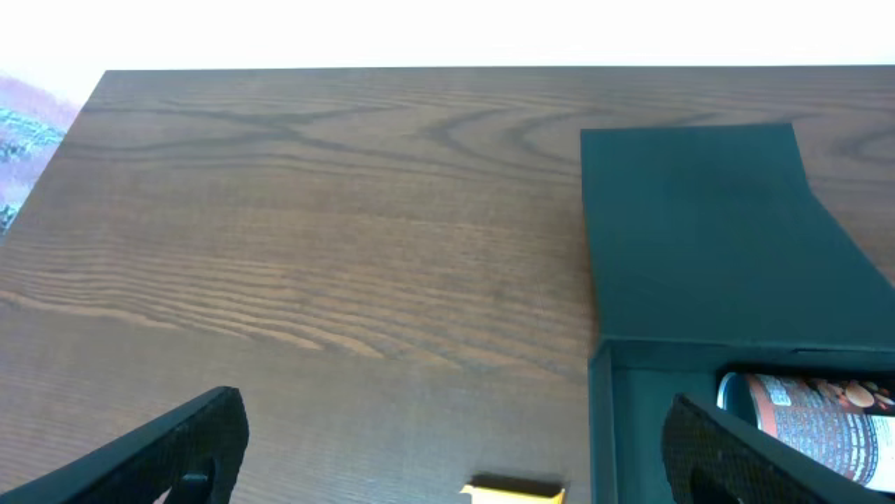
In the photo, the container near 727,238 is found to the right of the gripper.
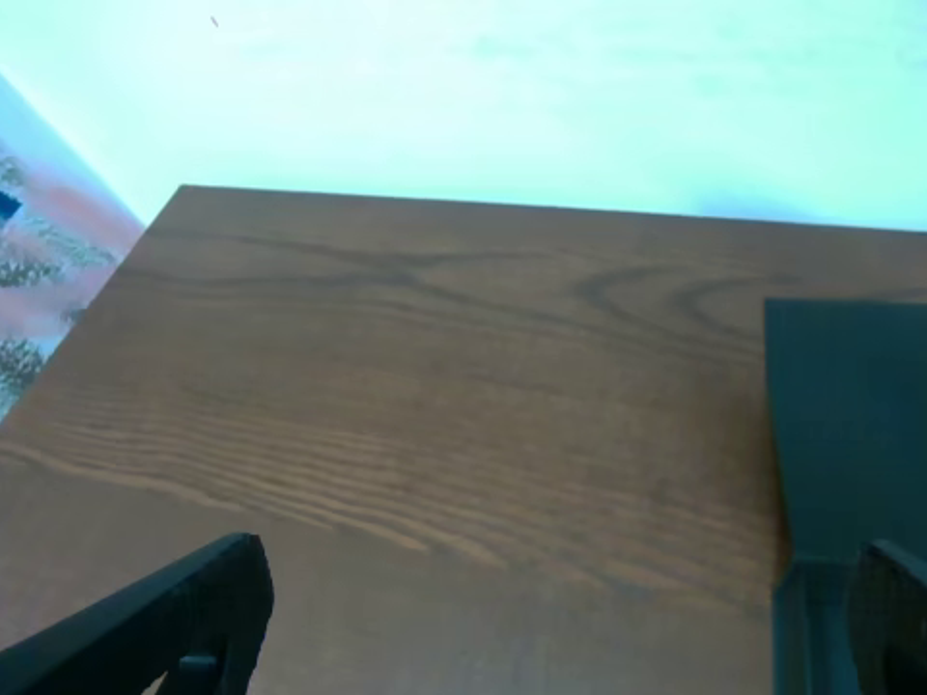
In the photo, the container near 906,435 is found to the right of the gripper.
